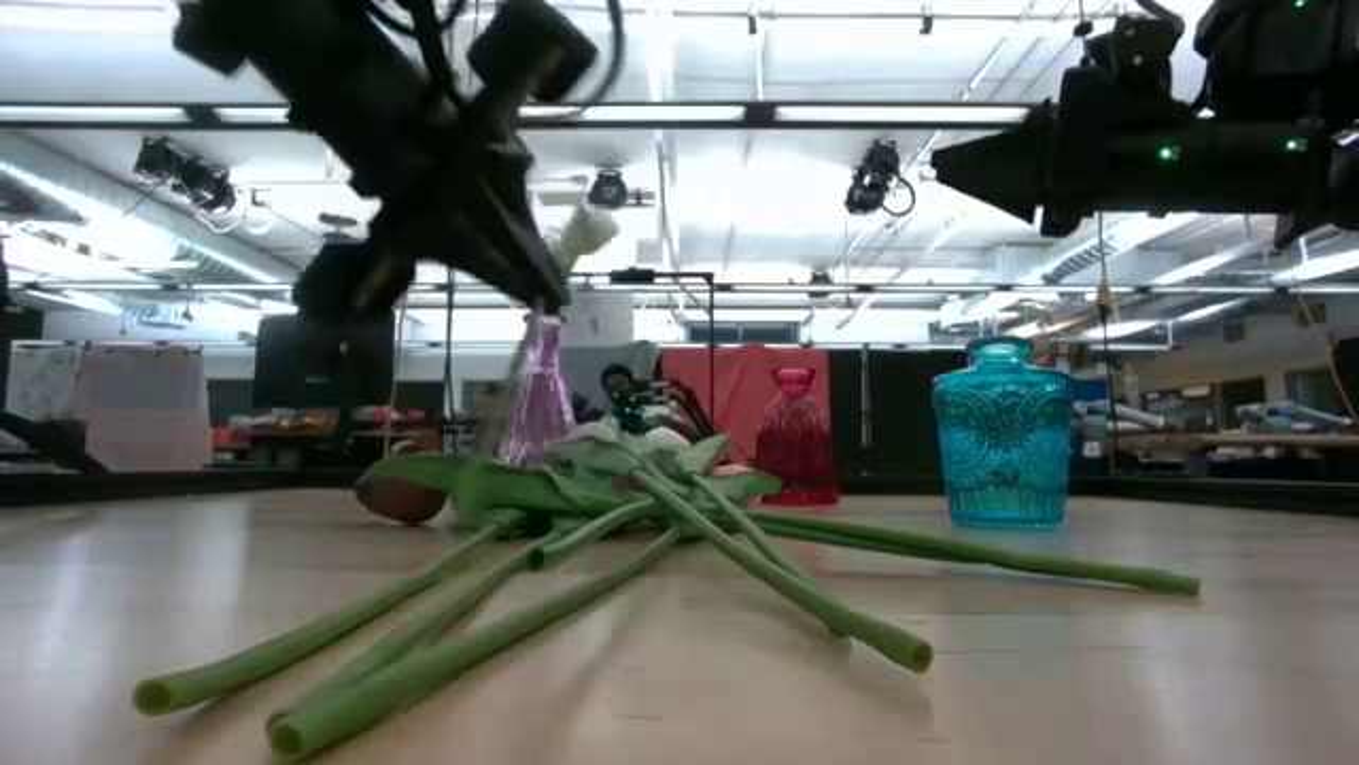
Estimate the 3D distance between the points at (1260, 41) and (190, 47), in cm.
57.3
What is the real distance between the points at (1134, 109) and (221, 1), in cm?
49.2
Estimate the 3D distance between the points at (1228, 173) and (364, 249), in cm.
48.4
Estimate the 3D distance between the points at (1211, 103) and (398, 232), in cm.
49.7
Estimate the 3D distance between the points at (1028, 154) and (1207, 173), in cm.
9.7
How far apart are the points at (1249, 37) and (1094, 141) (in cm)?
13.9
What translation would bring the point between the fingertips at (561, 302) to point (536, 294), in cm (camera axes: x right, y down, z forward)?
-1.1, -0.3, -0.7
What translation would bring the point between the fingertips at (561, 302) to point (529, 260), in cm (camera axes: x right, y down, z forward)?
-1.2, -1.8, -1.6
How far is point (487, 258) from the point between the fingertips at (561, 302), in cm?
4.1
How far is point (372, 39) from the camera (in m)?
0.314
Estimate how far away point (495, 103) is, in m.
0.317
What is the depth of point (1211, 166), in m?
0.405
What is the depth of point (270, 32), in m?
0.306
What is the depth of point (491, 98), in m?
0.311
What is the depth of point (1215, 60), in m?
0.427
